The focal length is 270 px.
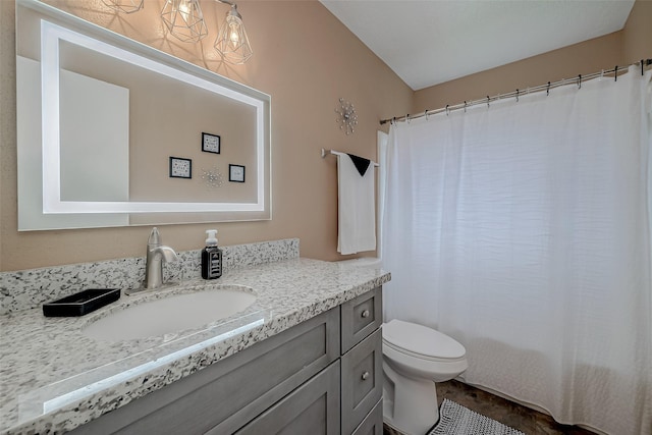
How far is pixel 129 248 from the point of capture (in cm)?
92

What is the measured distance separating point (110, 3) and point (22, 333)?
1002 mm

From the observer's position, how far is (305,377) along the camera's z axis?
0.74 metres

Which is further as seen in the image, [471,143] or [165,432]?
[471,143]

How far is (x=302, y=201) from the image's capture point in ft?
5.18

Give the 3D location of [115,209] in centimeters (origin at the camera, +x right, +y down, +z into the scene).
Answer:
(-70, -3, 89)

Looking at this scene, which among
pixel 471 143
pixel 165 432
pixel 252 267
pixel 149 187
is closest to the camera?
pixel 165 432

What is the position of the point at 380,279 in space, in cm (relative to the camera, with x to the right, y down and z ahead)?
(21, 24, 105)

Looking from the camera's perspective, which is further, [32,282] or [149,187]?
[149,187]

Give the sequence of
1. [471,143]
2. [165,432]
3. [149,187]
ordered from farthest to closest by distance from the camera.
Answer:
[471,143]
[149,187]
[165,432]

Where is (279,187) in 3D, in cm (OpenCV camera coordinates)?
(-25, -16, 144)

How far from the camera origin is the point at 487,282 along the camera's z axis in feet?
5.95

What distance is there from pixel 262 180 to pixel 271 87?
1.63 feet

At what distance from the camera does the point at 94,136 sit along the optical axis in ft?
2.78

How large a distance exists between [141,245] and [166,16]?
0.85m

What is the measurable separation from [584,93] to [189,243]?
7.21 feet

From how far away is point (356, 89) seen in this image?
204 cm

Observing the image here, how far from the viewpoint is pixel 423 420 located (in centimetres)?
147

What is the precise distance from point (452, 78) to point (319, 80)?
1644 millimetres

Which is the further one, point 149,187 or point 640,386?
point 640,386

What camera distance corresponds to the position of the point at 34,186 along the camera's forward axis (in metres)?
0.75

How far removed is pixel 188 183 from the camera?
1.08 metres

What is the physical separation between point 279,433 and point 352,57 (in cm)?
220
